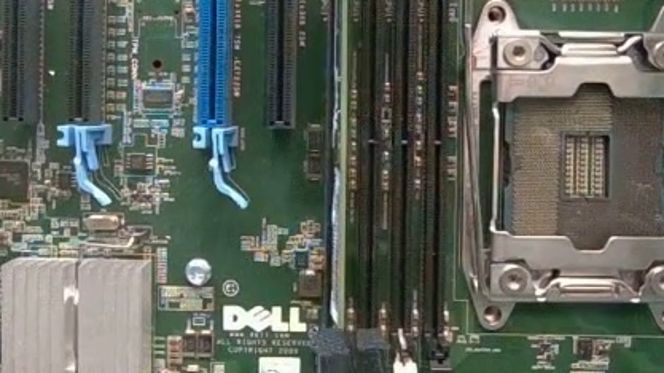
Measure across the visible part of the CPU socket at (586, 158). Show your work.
True size ≈ 8.4 cm
Edge pixels: (585, 301), (587, 31)
Apparent size = √((587 - 585)² + (301 - 31)²) = 270 px
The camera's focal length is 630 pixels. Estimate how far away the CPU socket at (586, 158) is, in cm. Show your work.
Depth = focal length × true size / apparent size = 630 × 8.4 / 270 = 19.6 cm
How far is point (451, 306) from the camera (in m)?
0.198
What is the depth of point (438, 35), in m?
0.198
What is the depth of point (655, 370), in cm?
19.8
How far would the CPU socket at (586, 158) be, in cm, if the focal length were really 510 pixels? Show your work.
Depth = focal length × true size / apparent size = 510 × 8.4 / 270 = 15.9 cm
